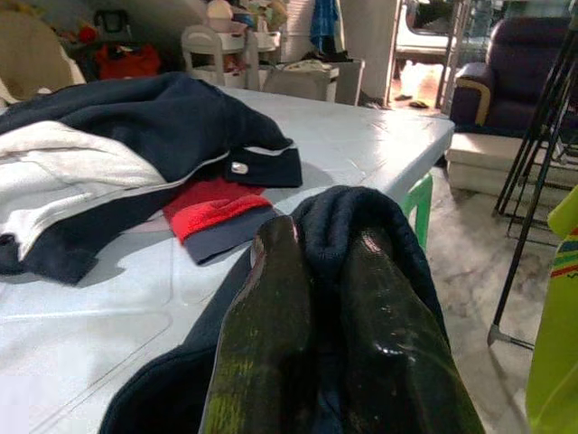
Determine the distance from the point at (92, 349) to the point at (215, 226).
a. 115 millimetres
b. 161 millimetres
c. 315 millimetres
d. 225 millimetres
a
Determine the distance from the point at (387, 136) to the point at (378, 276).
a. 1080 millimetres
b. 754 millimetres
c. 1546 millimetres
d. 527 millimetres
d
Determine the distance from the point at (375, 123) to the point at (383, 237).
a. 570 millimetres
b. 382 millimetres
a
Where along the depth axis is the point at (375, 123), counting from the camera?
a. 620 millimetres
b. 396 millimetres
a
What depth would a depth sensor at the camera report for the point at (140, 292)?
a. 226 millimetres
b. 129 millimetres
a
